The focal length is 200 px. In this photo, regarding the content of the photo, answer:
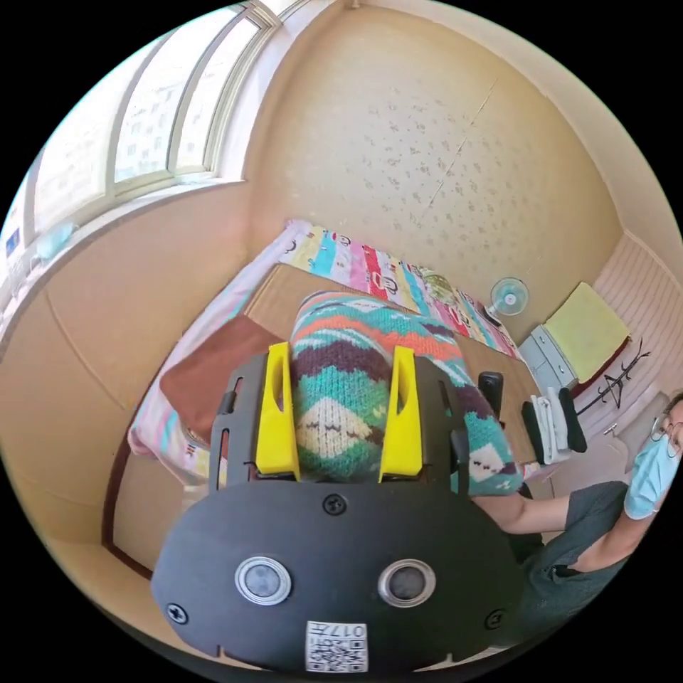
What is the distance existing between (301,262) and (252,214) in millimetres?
1125

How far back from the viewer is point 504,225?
1.433 m

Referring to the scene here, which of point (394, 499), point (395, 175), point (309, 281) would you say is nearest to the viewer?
point (394, 499)

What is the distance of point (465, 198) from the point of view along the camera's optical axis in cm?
135.9

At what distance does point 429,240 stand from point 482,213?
0.641 meters

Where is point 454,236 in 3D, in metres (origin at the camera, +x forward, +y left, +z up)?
(1.651, -1.117, 1.121)

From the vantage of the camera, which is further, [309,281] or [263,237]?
[263,237]

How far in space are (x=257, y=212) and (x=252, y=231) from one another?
20.7 centimetres

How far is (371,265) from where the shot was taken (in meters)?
1.516

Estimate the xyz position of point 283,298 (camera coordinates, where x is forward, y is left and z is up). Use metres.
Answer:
(0.802, 0.251, 0.208)

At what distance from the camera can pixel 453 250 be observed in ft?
5.745

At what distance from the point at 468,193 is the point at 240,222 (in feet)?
6.829

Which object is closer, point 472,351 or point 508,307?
point 472,351

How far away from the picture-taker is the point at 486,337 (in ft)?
5.025

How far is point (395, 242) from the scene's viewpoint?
5.915ft

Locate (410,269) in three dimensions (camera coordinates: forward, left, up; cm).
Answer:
(182.9, -65.5, 77.0)

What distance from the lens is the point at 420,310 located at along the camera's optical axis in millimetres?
1311

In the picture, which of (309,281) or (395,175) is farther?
(395,175)

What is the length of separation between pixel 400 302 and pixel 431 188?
1.215 meters

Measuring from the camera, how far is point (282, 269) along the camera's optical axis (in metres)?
0.944

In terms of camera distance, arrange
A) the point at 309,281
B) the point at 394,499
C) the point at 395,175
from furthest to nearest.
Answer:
the point at 395,175 > the point at 309,281 > the point at 394,499

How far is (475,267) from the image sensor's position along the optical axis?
6.027ft

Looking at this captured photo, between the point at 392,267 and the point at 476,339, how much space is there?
93.6cm
